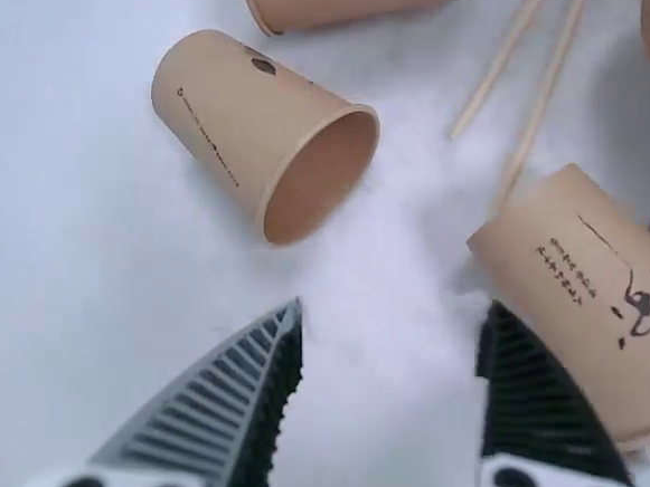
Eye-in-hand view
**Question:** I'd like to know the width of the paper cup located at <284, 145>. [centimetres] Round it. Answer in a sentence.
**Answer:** The paper cup located at <284, 145> has a width of 6 centimetres.

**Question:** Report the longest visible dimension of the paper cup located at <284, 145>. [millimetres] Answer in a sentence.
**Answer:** The real-world length of the paper cup located at <284, 145> comes to approximately 103 millimetres.

